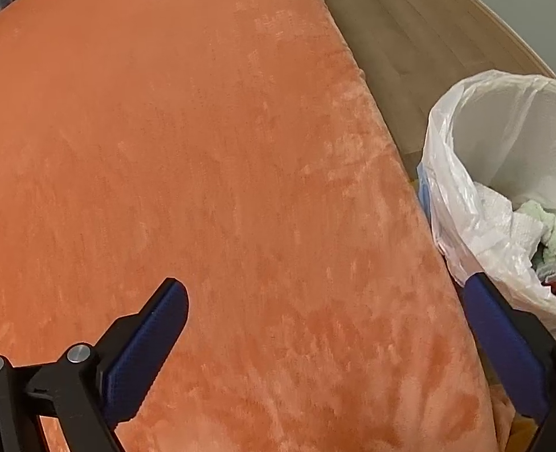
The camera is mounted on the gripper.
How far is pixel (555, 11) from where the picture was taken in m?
0.665
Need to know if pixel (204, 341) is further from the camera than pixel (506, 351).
yes
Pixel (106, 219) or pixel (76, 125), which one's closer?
pixel (106, 219)
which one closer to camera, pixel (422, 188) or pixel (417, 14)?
pixel (422, 188)
